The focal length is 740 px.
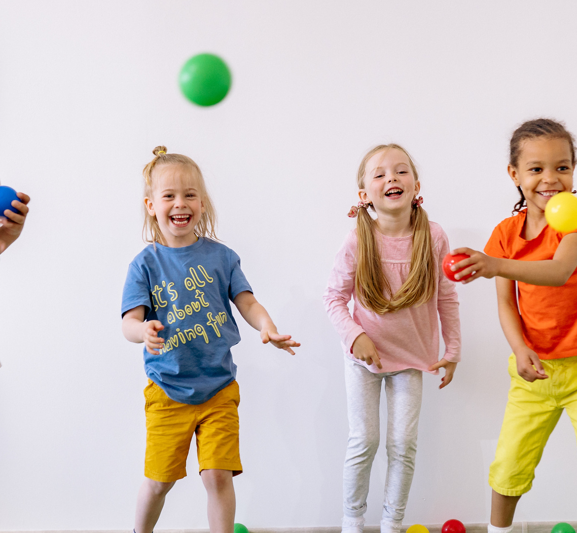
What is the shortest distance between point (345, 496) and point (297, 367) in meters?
0.46

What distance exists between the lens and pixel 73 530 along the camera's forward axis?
2518 mm

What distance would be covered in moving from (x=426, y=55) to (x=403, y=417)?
1261 mm

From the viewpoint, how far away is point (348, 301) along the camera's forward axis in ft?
8.05

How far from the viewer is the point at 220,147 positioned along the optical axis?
2594 mm

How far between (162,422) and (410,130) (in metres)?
1.32

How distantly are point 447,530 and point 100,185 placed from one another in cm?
167

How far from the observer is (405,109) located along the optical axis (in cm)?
264

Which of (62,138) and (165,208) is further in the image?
(62,138)

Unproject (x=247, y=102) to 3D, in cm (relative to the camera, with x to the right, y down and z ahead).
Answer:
(-14, -58, 261)

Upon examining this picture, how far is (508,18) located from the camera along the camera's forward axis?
2.67 m

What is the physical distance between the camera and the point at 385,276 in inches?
93.5

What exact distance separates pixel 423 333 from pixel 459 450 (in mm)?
497

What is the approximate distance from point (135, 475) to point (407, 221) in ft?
4.18

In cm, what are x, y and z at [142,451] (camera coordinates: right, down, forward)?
(-51, 65, 257)

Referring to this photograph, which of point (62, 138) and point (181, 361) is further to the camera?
point (62, 138)

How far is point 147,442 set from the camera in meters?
2.19

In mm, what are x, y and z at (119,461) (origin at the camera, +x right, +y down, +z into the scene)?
(-590, 679, 2559)

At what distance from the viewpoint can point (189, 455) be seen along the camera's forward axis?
2.60 meters

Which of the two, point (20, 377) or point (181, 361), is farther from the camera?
point (20, 377)

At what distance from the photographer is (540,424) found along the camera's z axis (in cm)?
204
